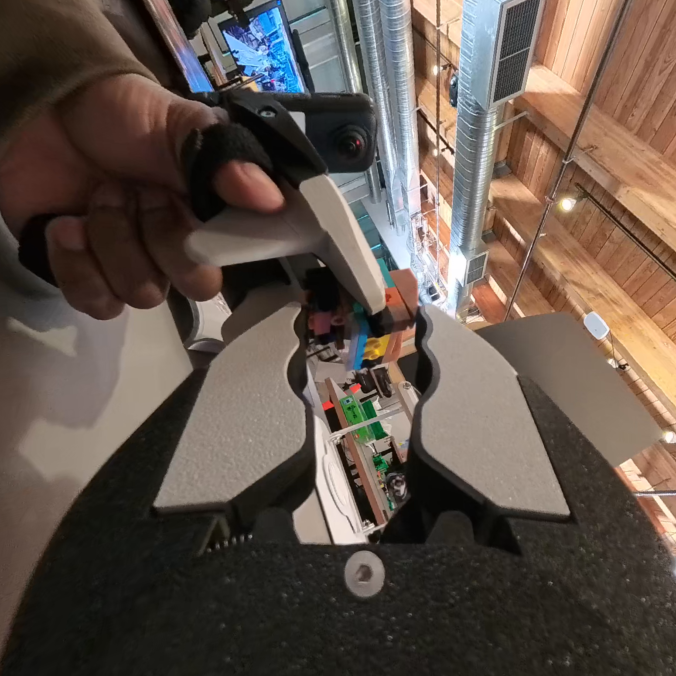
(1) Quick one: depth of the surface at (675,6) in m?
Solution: 1.86
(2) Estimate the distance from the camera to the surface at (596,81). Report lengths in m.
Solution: 1.95
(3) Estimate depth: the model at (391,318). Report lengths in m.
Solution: 0.13
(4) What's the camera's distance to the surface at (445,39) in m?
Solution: 3.79
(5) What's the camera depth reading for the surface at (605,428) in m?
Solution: 0.56
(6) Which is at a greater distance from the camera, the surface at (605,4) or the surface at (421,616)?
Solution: surface at (605,4)
